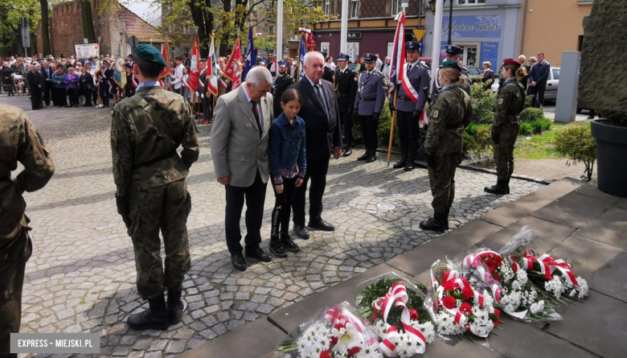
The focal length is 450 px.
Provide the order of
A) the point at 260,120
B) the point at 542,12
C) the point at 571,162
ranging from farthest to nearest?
1. the point at 542,12
2. the point at 571,162
3. the point at 260,120

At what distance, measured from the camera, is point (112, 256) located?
4.68 meters

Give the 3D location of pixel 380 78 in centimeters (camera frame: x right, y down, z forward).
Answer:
(133, -198, 884)

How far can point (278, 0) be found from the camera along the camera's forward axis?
10117mm

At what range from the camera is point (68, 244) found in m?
4.99

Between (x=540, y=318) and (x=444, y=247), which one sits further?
(x=444, y=247)

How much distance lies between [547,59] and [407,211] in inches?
915

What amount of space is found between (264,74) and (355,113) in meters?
6.69

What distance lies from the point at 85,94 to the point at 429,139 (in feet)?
61.9

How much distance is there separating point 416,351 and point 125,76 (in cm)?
1714

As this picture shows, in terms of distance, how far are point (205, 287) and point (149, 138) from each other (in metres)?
1.56

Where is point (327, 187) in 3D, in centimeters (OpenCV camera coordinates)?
(23, 13, 729)

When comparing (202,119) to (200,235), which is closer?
(200,235)

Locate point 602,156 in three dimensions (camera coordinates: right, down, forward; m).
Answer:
(3.73, -0.29, 5.77)

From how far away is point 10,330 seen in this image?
271cm

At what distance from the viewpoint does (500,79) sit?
48.6 ft

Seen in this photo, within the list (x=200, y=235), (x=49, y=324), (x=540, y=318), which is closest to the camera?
(x=540, y=318)

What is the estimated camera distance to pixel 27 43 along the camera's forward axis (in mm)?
25391

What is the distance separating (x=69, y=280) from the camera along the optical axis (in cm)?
416

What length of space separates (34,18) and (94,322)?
50.7 m

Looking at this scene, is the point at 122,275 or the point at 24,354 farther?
the point at 122,275

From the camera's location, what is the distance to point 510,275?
3.09 metres

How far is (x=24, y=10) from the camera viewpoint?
41.0m
